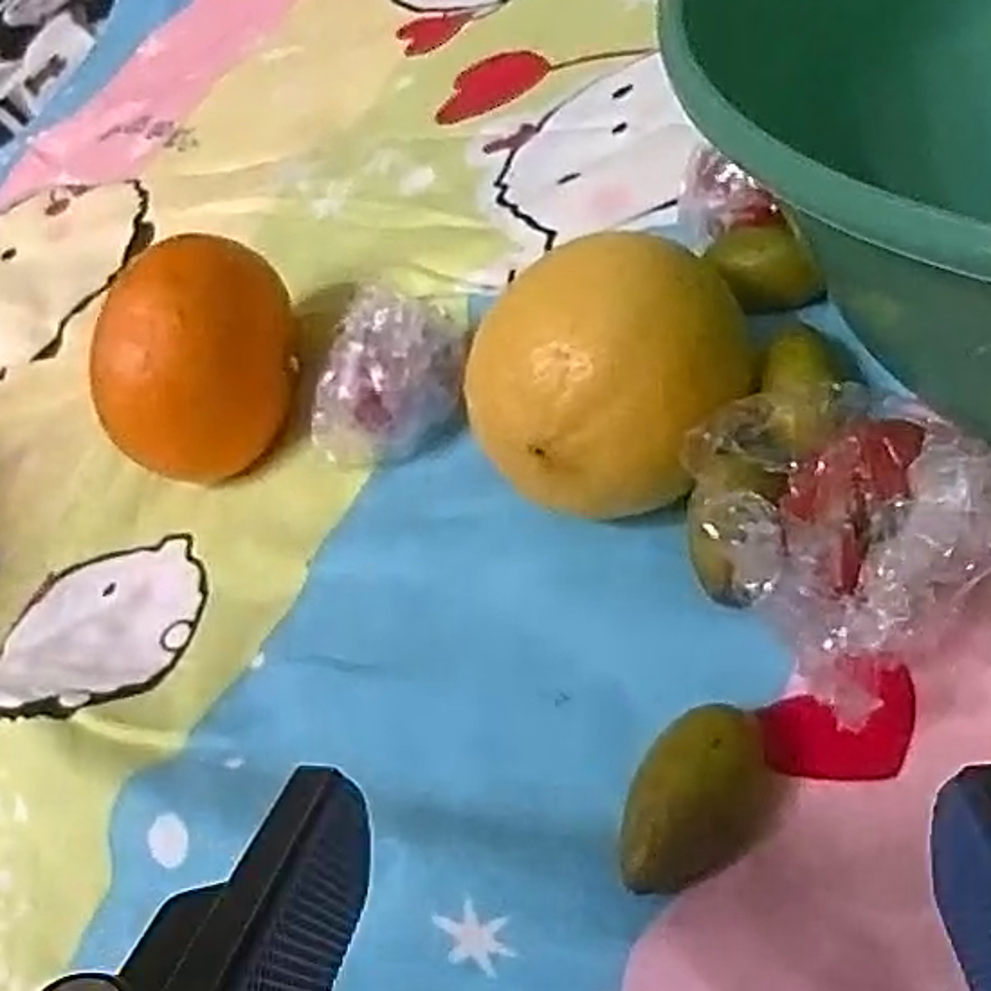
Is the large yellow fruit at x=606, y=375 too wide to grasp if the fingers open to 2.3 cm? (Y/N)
Y.

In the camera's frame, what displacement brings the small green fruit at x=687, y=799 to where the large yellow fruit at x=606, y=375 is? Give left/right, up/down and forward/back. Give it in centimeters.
1.3 cm left / 6.5 cm up / 3.0 cm forward.

